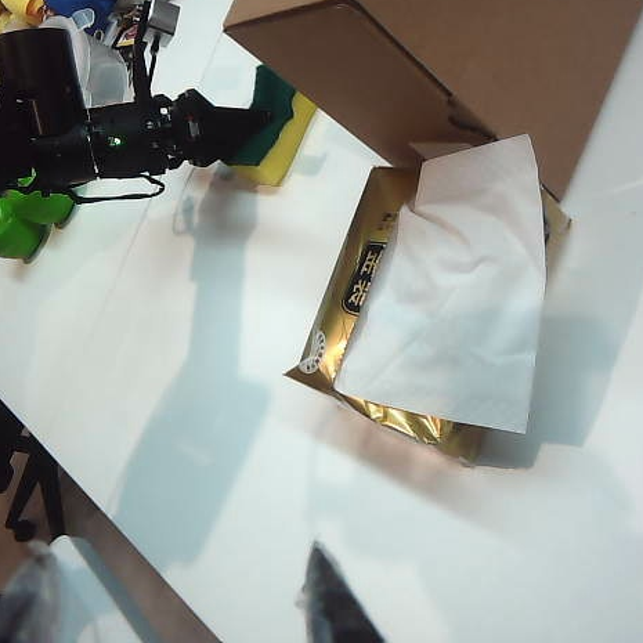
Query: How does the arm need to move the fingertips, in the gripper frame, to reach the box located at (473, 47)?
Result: right by 10 centimetres, up by 4 centimetres, forward by 22 centimetres
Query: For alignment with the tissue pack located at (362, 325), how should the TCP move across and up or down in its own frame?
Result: right by 6 centimetres, down by 9 centimetres
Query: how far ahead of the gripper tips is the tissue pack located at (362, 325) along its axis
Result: 21 centimetres
